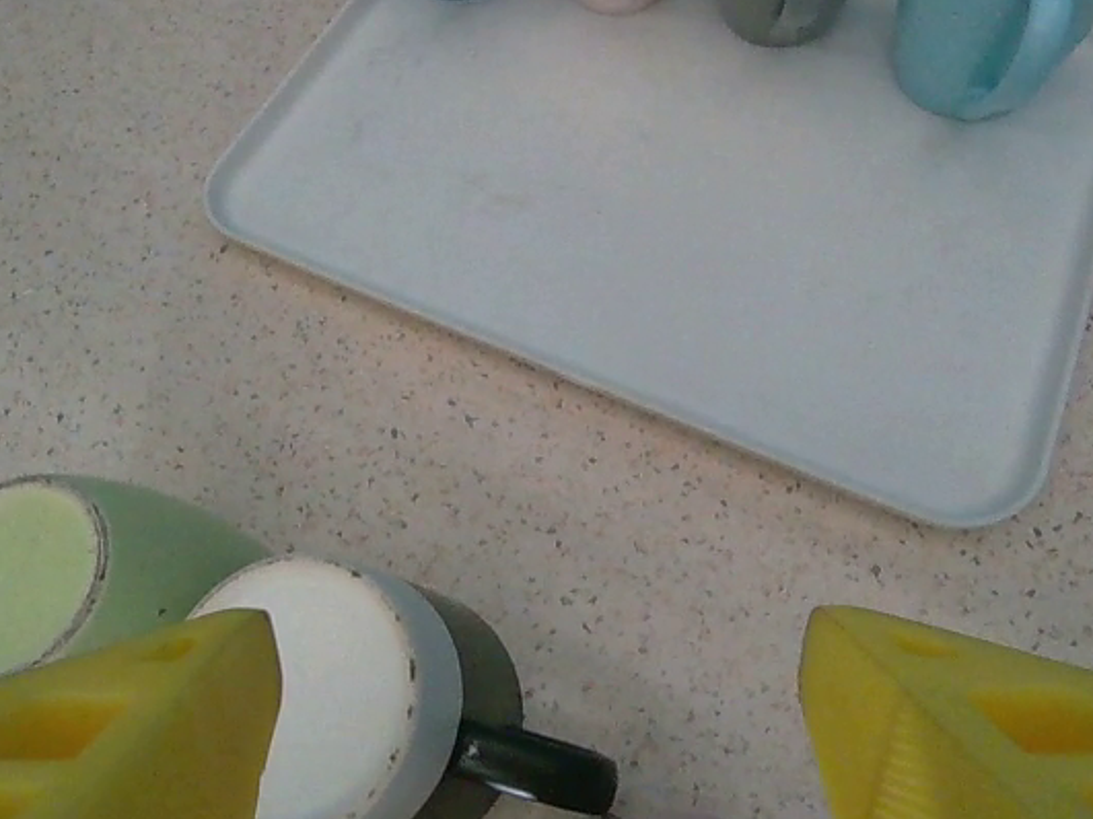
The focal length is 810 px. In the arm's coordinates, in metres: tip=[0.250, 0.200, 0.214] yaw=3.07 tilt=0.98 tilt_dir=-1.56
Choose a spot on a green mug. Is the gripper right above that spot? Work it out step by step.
Green mug: pixel (54, 566)
Spot straight below the gripper: (607, 749)
Error right in the picture ≈ -0.142 m
Error up in the picture ≈ 0.039 m
Picture right, in the arm's axes = (cos(yaw), sin(yaw)) = (cos(3.07), sin(3.07)) = (-0.997, 0.072)
Picture up, in the arm's axes = (-sin(yaw), cos(yaw)) = (-0.072, -0.997)
Move = error right * picture right + error up * picture up = -0.142 * (-0.997, 0.072) + 0.039 * (-0.072, -0.997) = (0.139, -0.049) m
New position = tip + move = (0.250, 0.200) + (0.139, -0.049) = (0.389, 0.151) m
Length of the move = sqrt(0.139^2 + (-0.049)^2) = 0.147 m
Lined up (within 0.02 m)? 0.147 >= 0.02, so no
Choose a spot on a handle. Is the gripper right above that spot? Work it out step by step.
Handle: pixel (525, 764)
Spot straight below the gripper: (607, 749)
Error right in the picture ≈ -0.020 m
Error up in the picture ≈ -0.007 m
Picture right, in the arm's axes = (cos(yaw), sin(yaw)) = (cos(3.07), sin(3.07)) = (-0.997, 0.072)
Picture up, in the arm's axes = (-sin(yaw), cos(yaw)) = (-0.072, -0.997)
Move = error right * picture right + error up * picture up = -0.020 * (-0.997, 0.072) + (-0.007) * (-0.072, -0.997) = (0.020, 0.006) m
New position = tip + move = (0.250, 0.200) + (0.020, 0.006) = (0.270, 0.206) m
Length of the move = sqrt(0.020^2 + 0.006^2) = 0.021 m
Lined up (within 0.02 m)? 0.021 >= 0.02, so no
